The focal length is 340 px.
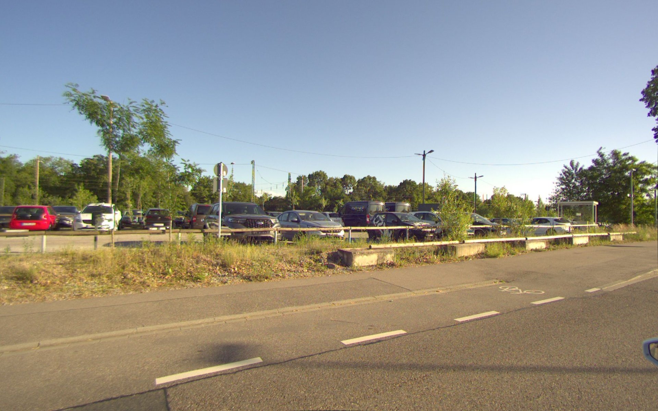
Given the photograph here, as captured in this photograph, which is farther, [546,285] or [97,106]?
[97,106]

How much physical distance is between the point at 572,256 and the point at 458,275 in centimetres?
569

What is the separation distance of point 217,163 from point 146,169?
6.67ft

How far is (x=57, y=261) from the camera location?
6.82 metres

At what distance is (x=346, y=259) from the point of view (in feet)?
31.2

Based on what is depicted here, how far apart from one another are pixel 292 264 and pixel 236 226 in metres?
2.80

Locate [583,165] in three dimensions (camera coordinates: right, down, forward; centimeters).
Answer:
(2313, -374, 3098)

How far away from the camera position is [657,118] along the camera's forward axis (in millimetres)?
47099

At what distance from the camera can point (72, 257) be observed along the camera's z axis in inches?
275

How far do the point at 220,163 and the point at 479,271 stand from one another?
7.91 meters

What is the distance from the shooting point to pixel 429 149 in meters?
37.8

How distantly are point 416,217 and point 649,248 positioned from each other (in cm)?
928

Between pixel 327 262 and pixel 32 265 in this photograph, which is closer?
pixel 32 265

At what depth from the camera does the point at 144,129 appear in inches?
351

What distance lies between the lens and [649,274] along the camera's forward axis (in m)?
8.47

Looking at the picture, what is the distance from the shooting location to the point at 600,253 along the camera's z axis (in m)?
11.9

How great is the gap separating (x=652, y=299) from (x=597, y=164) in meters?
28.9

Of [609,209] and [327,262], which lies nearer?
[327,262]

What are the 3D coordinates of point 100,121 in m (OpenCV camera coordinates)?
(-5.86, -2.11, 8.56)

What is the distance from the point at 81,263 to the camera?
6.93 metres

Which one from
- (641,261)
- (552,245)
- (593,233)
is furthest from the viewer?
(593,233)

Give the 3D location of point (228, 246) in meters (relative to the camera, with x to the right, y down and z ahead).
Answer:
(-2.68, 0.95, 8.80)

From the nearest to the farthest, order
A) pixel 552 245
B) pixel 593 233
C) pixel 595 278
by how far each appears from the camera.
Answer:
pixel 595 278 < pixel 552 245 < pixel 593 233
